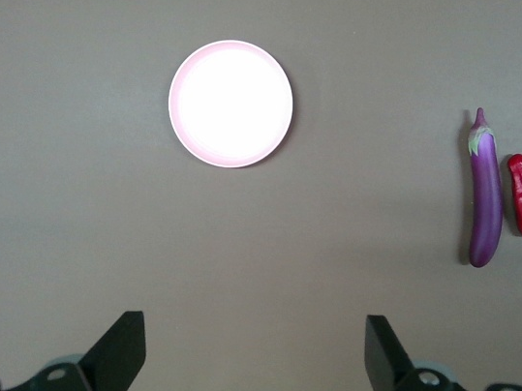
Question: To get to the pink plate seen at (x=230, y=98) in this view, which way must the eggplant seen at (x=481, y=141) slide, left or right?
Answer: left

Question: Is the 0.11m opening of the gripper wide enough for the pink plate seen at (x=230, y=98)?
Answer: No

